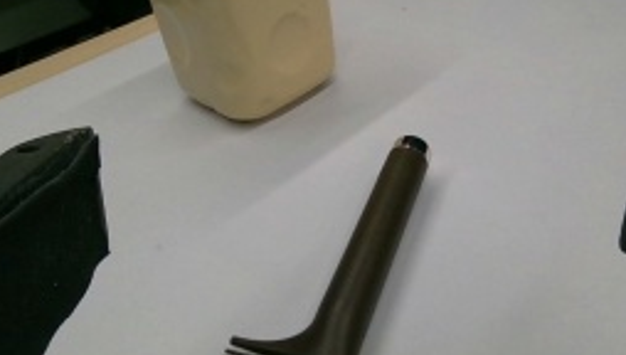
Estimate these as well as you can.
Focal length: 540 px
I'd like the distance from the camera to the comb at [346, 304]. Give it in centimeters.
18.8 centimeters
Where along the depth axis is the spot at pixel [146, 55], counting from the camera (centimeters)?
40.9 centimeters
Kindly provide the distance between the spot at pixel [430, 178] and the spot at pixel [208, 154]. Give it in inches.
4.7 inches
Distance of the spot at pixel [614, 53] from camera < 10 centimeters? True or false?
False
